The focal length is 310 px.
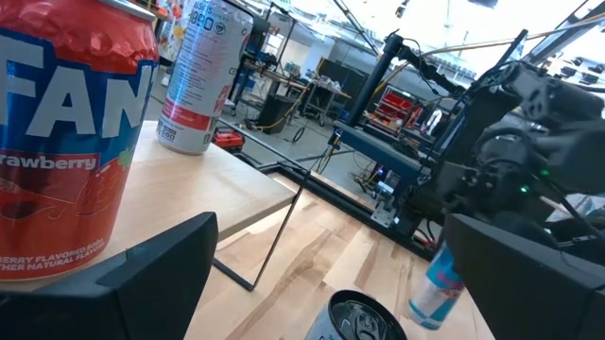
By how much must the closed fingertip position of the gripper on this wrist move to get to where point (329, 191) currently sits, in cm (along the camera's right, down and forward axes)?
(5.8, 3.2, 74.7)

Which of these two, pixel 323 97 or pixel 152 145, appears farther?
pixel 323 97

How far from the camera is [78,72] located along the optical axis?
0.342 ft

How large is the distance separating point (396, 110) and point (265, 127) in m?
2.092

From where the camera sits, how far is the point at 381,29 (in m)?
4.658

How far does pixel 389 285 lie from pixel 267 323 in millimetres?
281

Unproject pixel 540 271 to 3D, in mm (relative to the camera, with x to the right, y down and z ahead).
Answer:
(54, 23, 70)

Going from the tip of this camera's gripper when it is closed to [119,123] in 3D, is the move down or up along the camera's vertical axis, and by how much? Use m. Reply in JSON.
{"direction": "up", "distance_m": 0.039}

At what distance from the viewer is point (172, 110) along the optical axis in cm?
30.5

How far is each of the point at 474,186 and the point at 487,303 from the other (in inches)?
14.18

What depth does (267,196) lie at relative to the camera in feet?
1.044

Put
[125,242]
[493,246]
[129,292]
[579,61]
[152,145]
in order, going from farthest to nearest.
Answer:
[579,61], [152,145], [125,242], [493,246], [129,292]

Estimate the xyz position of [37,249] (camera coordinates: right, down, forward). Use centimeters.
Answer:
(-11.0, 3.2, 12.4)

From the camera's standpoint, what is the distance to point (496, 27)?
3.813 metres

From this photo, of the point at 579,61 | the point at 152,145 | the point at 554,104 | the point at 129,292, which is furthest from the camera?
the point at 579,61

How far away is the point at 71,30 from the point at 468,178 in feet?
1.330

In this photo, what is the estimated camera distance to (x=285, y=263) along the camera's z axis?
48.7cm

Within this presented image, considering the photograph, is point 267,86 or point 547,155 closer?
point 547,155

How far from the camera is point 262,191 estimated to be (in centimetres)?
32.4

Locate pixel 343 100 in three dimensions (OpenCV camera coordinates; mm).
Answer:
(636, -1195, 5051)

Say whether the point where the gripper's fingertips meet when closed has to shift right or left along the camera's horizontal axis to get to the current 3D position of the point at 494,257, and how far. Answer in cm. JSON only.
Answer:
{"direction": "right", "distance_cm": 4.2}

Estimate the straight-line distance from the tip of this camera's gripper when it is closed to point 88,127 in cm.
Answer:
9.9

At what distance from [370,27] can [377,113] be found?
4.366ft

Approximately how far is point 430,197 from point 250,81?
414.5 centimetres

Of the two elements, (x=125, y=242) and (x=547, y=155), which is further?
(x=547, y=155)

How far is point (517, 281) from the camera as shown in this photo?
7.6 centimetres

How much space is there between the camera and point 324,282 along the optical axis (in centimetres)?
48.3
